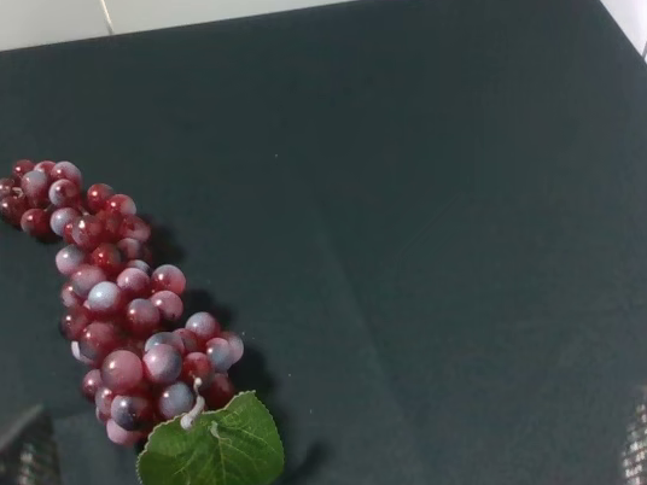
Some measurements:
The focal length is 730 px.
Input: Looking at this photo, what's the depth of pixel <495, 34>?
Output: 624 mm
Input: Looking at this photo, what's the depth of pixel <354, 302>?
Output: 456 mm
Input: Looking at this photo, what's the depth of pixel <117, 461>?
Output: 396 mm
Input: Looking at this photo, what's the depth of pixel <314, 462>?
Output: 391 mm
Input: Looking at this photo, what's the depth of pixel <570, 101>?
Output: 565 mm
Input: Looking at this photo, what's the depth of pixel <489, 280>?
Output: 462 mm
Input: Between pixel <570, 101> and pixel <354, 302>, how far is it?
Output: 246 mm
